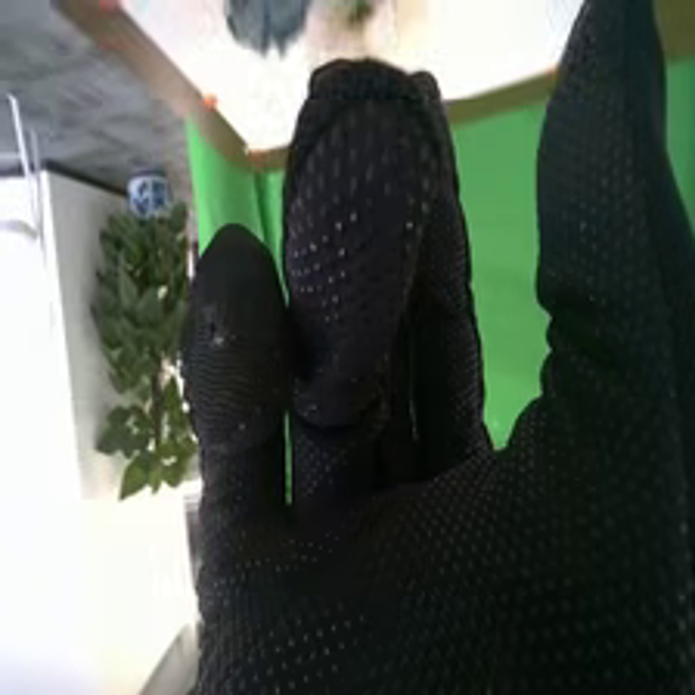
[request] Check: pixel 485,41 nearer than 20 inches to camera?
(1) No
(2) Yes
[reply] (2) Yes
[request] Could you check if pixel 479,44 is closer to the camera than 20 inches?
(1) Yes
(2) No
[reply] (1) Yes
